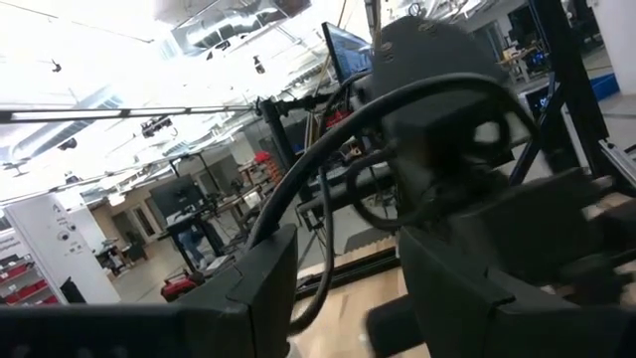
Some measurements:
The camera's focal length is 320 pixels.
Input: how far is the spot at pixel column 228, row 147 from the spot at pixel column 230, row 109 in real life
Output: roughly 2.0 ft
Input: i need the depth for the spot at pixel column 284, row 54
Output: I'd estimate 16.2 ft.
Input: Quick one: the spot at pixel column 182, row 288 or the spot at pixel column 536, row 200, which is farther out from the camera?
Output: I think the spot at pixel column 182, row 288.
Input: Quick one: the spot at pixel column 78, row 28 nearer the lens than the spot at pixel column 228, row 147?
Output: yes
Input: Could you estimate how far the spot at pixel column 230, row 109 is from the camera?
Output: Around 16.6 ft.
